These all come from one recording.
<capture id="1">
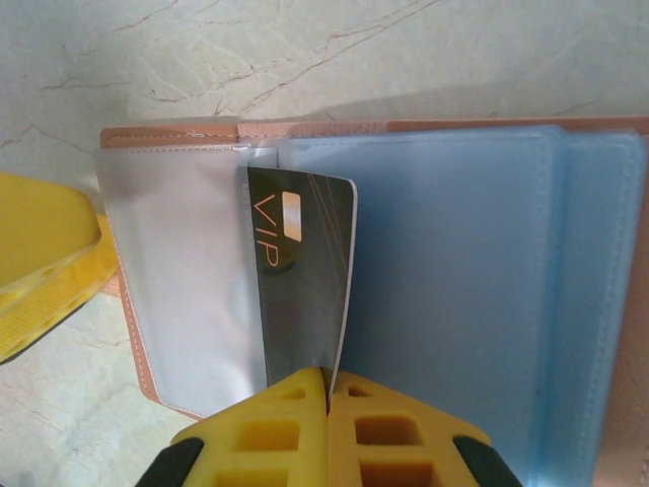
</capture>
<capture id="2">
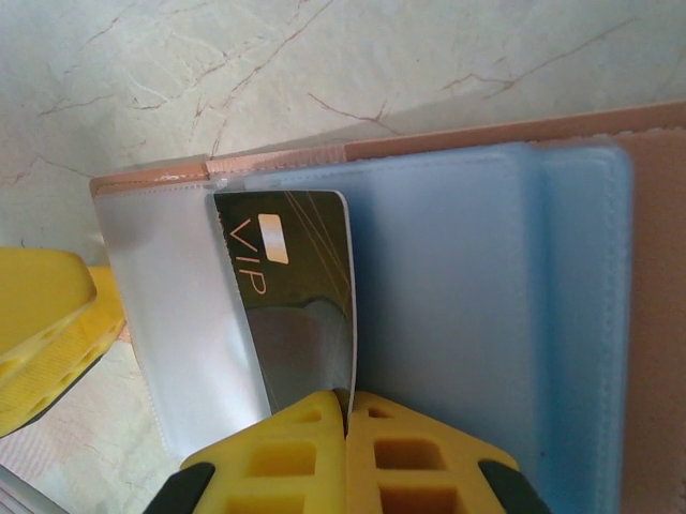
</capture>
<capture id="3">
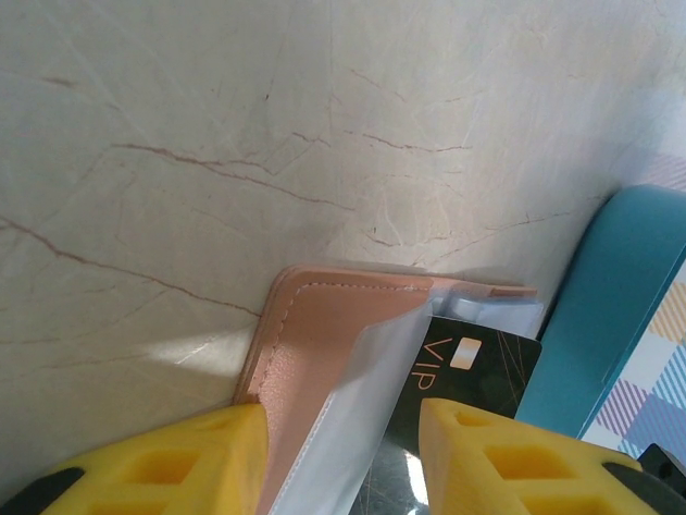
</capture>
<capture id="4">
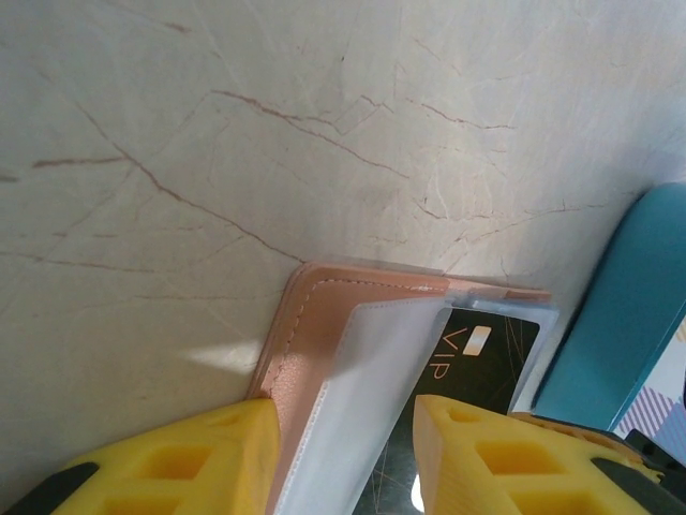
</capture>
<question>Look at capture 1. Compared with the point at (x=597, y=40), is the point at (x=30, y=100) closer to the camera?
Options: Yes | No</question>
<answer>No</answer>
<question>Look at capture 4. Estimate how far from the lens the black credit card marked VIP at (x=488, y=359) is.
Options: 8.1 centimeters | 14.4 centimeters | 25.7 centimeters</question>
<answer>14.4 centimeters</answer>
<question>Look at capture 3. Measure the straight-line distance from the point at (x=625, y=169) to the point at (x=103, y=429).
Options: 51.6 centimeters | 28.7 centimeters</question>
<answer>28.7 centimeters</answer>
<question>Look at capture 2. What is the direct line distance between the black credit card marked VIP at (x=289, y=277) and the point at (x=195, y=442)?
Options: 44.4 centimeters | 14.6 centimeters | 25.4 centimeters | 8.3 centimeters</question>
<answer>8.3 centimeters</answer>
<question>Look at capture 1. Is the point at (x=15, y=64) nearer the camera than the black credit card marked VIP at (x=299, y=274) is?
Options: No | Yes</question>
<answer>No</answer>
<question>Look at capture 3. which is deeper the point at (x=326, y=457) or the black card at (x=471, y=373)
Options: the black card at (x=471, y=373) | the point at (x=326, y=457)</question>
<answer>the black card at (x=471, y=373)</answer>
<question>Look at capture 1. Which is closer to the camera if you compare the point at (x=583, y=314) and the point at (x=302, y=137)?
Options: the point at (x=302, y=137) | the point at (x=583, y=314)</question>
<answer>the point at (x=583, y=314)</answer>
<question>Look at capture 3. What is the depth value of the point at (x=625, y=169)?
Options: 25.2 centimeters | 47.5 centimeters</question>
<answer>25.2 centimeters</answer>
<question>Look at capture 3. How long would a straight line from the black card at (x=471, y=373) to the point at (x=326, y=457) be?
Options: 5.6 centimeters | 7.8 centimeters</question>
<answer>5.6 centimeters</answer>
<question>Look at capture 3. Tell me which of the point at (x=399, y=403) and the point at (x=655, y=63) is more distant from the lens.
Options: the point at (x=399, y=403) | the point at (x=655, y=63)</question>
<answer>the point at (x=655, y=63)</answer>
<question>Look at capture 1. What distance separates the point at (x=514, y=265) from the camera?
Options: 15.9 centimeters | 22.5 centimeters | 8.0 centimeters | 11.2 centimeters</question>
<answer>8.0 centimeters</answer>
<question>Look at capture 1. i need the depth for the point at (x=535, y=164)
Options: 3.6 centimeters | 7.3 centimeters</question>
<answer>7.3 centimeters</answer>
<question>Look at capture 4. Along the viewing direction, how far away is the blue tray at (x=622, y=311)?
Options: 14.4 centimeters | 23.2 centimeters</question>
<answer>23.2 centimeters</answer>
